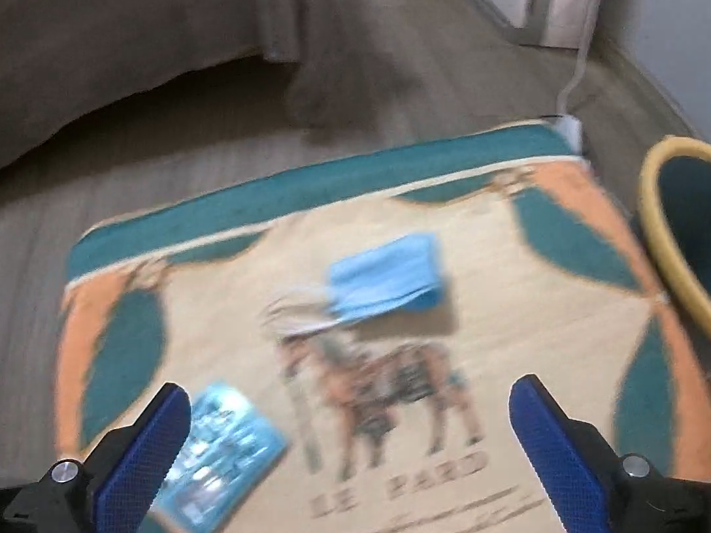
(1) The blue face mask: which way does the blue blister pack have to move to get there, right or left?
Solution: Right
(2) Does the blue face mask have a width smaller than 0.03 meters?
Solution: Nope
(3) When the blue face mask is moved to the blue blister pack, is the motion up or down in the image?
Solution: Down
